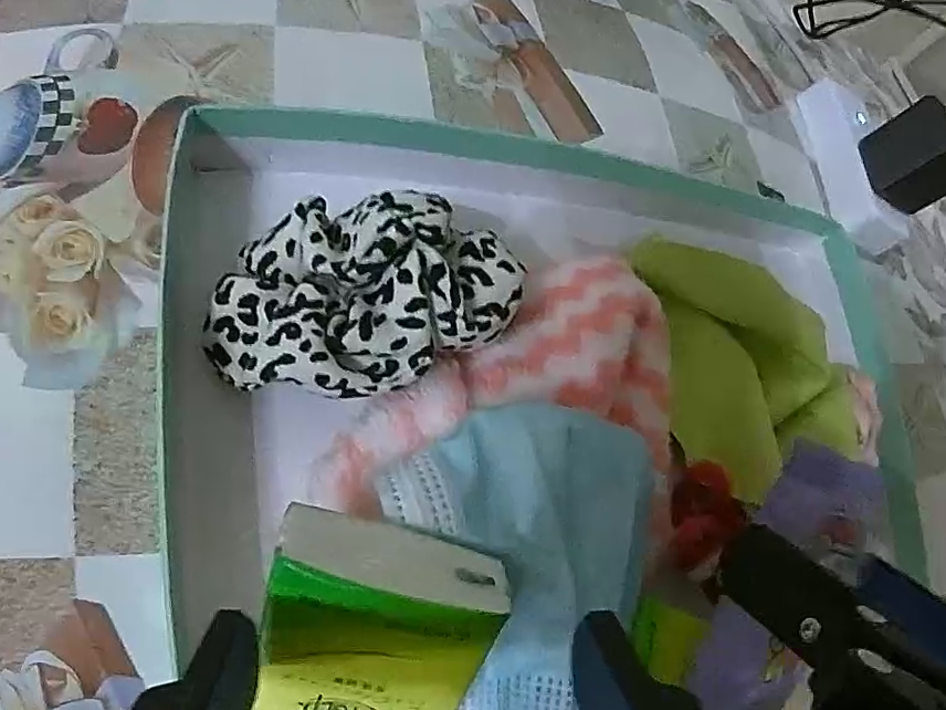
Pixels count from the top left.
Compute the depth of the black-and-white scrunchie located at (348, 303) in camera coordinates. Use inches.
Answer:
6.7 inches
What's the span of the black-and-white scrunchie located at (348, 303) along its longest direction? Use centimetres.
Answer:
8.6 centimetres
